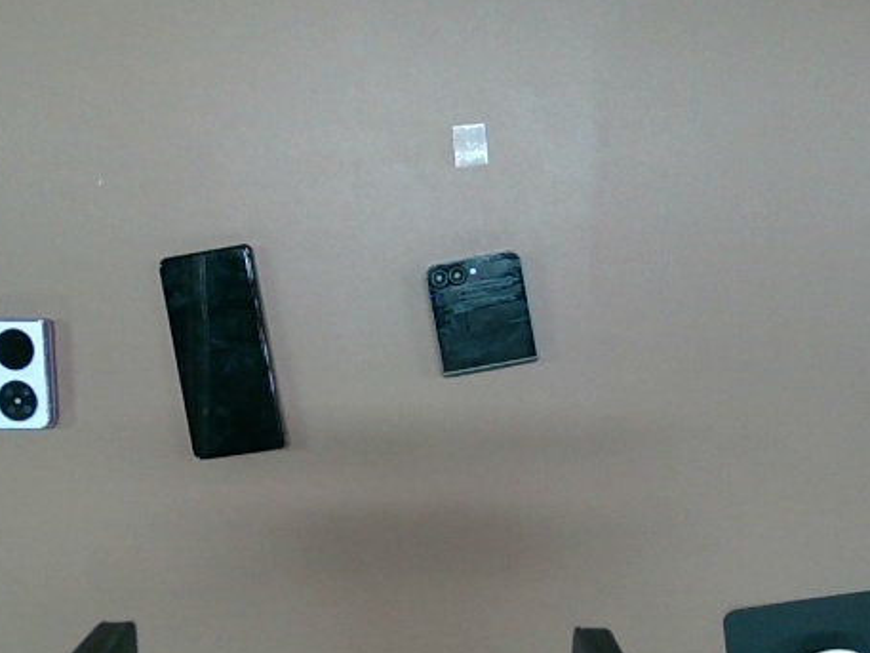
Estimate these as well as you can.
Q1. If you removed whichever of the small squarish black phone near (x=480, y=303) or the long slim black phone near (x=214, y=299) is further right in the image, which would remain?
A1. the long slim black phone

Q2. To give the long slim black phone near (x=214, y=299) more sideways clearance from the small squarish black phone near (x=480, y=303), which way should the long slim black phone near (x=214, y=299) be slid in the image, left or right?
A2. left

